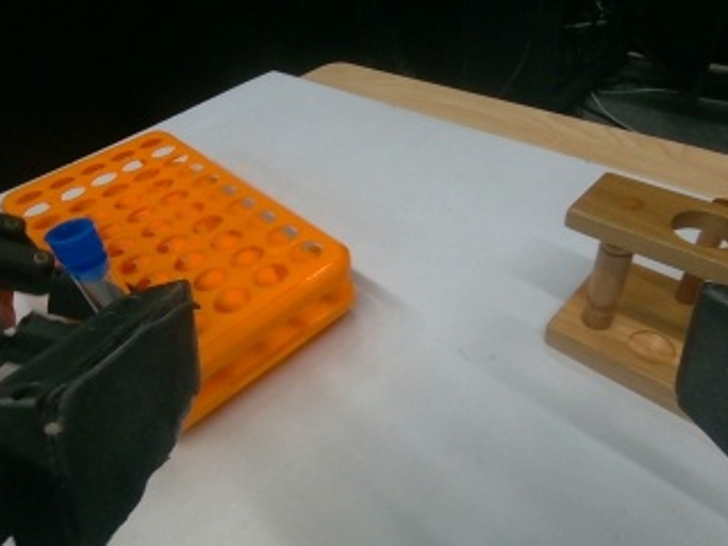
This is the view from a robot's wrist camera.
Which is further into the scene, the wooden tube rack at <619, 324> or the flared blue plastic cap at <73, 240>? The wooden tube rack
